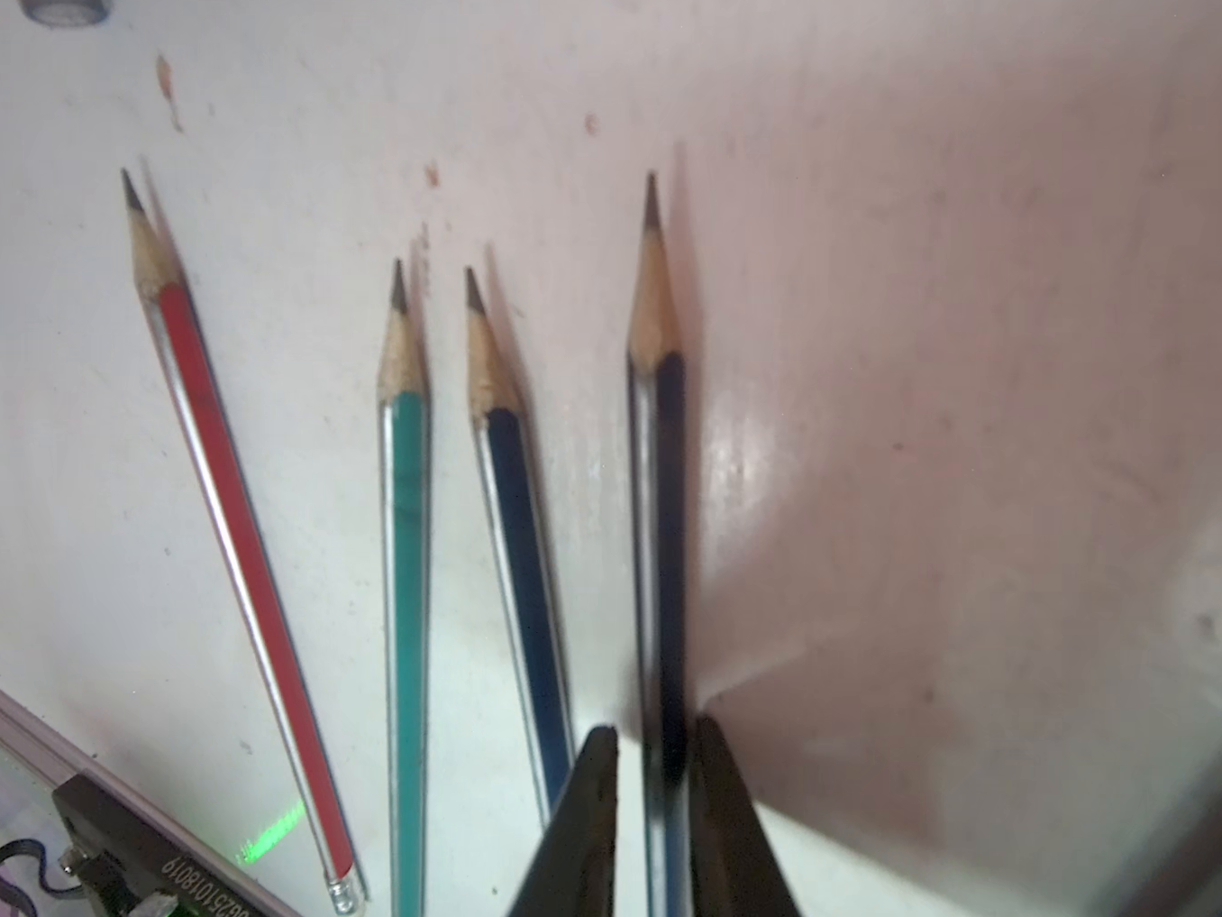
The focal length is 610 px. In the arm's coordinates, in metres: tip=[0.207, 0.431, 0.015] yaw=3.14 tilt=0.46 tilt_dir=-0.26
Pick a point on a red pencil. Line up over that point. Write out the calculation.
Red pencil: at (235, 508)
Spot straight below the gripper: (664, 757)
Gap right in the picture ~ -0.103 m
Gap up in the picture ~ 0.016 m
Picture right, in the arm's axes = (cos(yaw), sin(yaw)) = (cos(3.14), sin(3.14)) = (-1.000, 0.002)
Picture up, in the arm's axes = (-sin(yaw), cos(yaw)) = (-0.002, -1.000)
Move = gap right * picture right + gap up * picture up = -0.103 * (-1.000, 0.002) + 0.016 * (-0.002, -1.000) = (0.103, -0.016) m
Target = tip + move = (0.207, 0.431) + (0.103, -0.016) = (0.310, 0.415) m
Distance to move = sqrt(0.103**2 + (-0.016)**2) = 0.104 m
Lined up already (within 0.02 m)? 0.104 >= 0.02, so no
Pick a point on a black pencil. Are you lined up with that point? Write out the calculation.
Black pencil: at (659, 508)
Spot straight below the gripper: (664, 757)
Gap right in the picture ~ -0.001 m
Gap up in the picture ~ 0.040 m
Picture right, in the arm's axes = (cos(yaw), sin(yaw)) = (cos(3.14), sin(3.14)) = (-1.000, 0.002)
Picture up, in the arm's axes = (-sin(yaw), cos(yaw)) = (-0.002, -1.000)
Move = gap right * picture right + gap up * picture up = -0.001 * (-1.000, 0.002) + 0.040 * (-0.002, -1.000) = (0.001, -0.040) m
Target = tip + move = (0.207, 0.431) + (0.001, -0.040) = (0.208, 0.391) m
Distance to move = sqrt(0.001**2 + (-0.040)**2) = 0.040 m
Lined up (within 0.02 m)? 0.040 >= 0.02, so no
